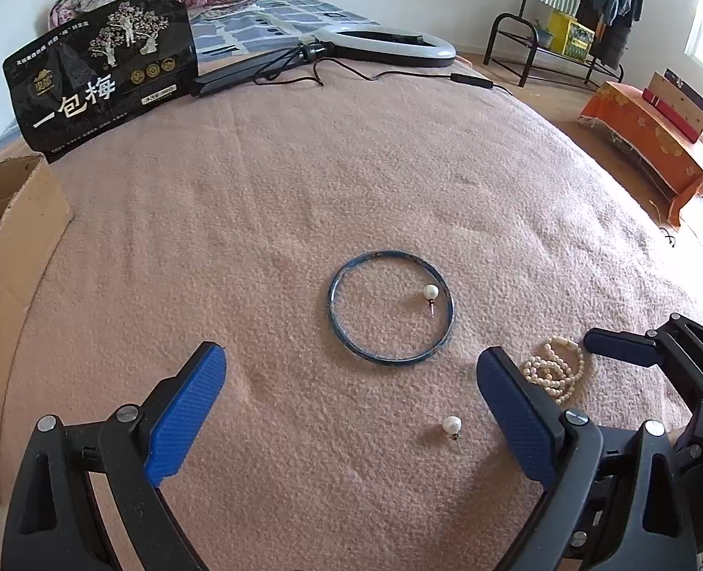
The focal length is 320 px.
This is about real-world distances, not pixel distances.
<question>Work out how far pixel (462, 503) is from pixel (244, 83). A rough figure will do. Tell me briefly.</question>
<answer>distance from pixel (462, 503) to pixel (244, 83) is roughly 45 cm</answer>
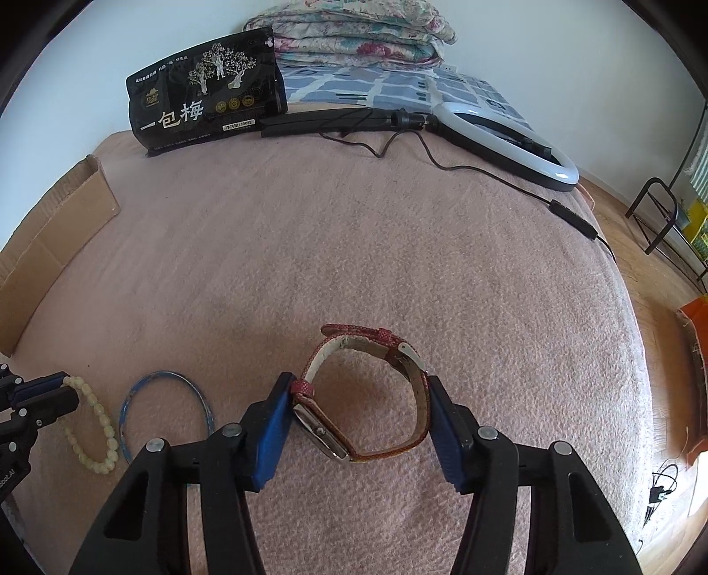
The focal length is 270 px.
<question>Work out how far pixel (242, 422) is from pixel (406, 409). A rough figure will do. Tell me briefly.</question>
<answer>distance from pixel (242, 422) to pixel (406, 409) is roughly 8 cm</answer>
